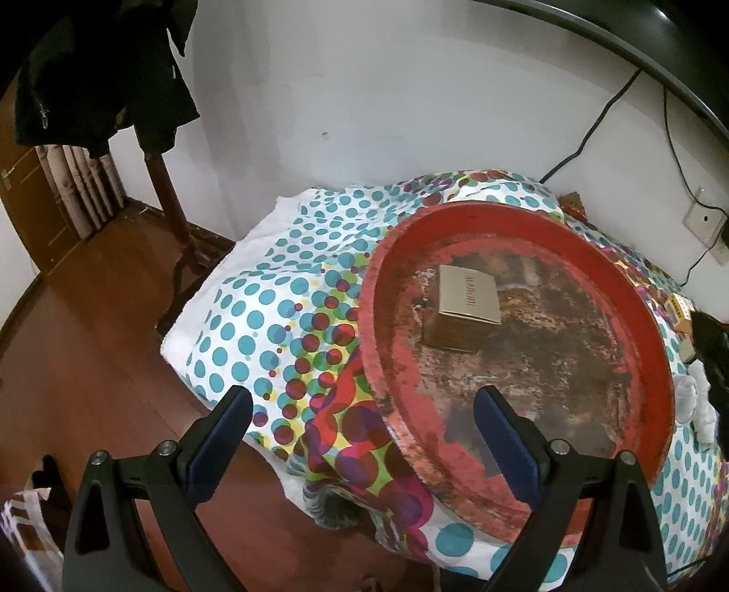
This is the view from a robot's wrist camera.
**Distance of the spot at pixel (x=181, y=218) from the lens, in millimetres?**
745 millimetres.

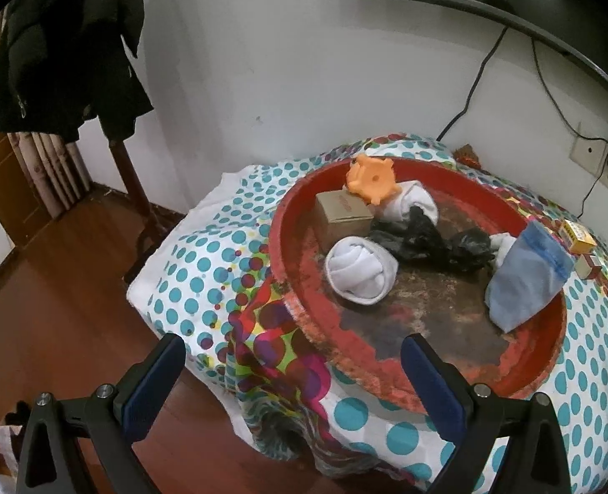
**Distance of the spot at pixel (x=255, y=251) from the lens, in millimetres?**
403 millimetres.

